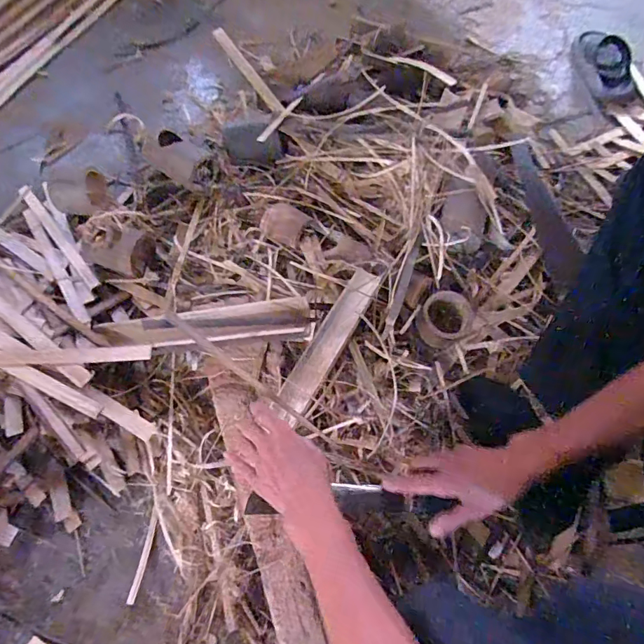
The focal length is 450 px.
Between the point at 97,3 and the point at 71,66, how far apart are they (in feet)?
1.139

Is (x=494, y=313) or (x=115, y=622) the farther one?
(x=494, y=313)

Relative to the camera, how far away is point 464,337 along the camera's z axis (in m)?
0.698

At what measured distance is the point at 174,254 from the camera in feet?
2.575

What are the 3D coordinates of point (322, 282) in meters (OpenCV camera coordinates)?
(0.001, -0.060, 0.712)

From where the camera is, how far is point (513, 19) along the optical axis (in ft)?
3.904

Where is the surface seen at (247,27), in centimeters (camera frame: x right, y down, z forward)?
(-21.9, -86.5, 138.7)

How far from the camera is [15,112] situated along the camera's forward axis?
101.0cm

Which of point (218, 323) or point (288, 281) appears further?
point (288, 281)

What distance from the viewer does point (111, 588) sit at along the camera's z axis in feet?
1.800

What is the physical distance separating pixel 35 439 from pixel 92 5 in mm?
1205

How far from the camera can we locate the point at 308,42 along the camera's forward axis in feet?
3.595

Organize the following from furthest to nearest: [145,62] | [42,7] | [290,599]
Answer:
1. [42,7]
2. [145,62]
3. [290,599]

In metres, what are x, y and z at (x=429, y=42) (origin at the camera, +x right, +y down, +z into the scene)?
(0.243, -0.622, 1.046)

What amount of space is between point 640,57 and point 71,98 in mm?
1282

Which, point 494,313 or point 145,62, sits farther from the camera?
point 145,62

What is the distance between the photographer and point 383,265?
709 mm

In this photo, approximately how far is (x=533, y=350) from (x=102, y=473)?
65.4 cm

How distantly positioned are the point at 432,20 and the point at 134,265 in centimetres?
97.6

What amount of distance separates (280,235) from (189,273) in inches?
6.63

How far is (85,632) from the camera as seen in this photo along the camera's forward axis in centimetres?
52.0

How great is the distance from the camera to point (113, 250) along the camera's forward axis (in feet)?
2.548

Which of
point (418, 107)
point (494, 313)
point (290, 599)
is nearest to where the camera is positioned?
point (290, 599)
